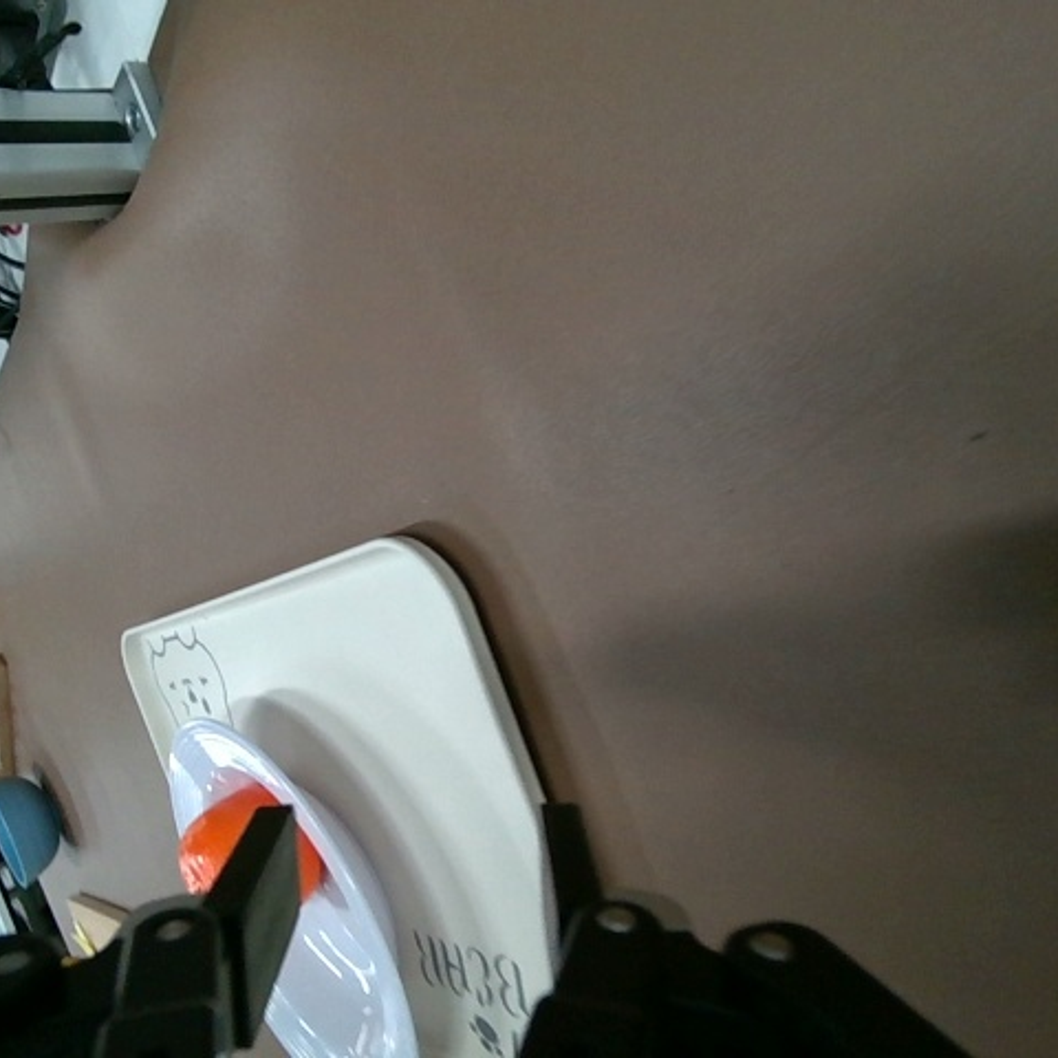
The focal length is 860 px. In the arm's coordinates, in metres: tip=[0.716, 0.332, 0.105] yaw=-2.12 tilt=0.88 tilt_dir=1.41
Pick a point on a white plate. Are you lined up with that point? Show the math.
White plate: at (338, 1003)
Where the gripper would land if it went straight down: (722, 644)
Offset right in the image ≈ -0.210 m
Offset up in the image ≈ -0.333 m
Image right, in the arm's axes = (cos(yaw), sin(yaw)) = (cos(-2.12), sin(-2.12)) = (-0.522, -0.853)
Image up, in the arm's axes = (-sin(yaw), cos(yaw)) = (0.853, -0.522)
Move = offset right * image right + offset up * image up = -0.210 * (-0.522, -0.853) + (-0.333) * (0.853, -0.522) = (-0.174, 0.353) m
Target = tip + move = (0.716, 0.332) + (-0.174, 0.353) = (0.542, 0.685) m
Length of the move = sqrt((-0.174)^2 + 0.353^2) = 0.394 m
Lined up (within 0.02 m)? 0.394 >= 0.02, so no
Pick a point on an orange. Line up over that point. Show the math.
Orange: at (210, 838)
Where the gripper would land if it went straight down: (722, 644)
Offset right in the image ≈ -0.228 m
Offset up in the image ≈ -0.187 m
Image right, in the arm's axes = (cos(yaw), sin(yaw)) = (cos(-2.12), sin(-2.12)) = (-0.522, -0.853)
Image up, in the arm's axes = (-sin(yaw), cos(yaw)) = (0.853, -0.522)
Move = offset right * image right + offset up * image up = -0.228 * (-0.522, -0.853) + (-0.187) * (0.853, -0.522) = (-0.040, 0.292) m
Target = tip + move = (0.716, 0.332) + (-0.040, 0.292) = (0.676, 0.624) m
Length of the move = sqrt((-0.040)^2 + 0.292^2) = 0.295 m
Lined up before moving (within 0.02 m)? 0.295 >= 0.02, so no
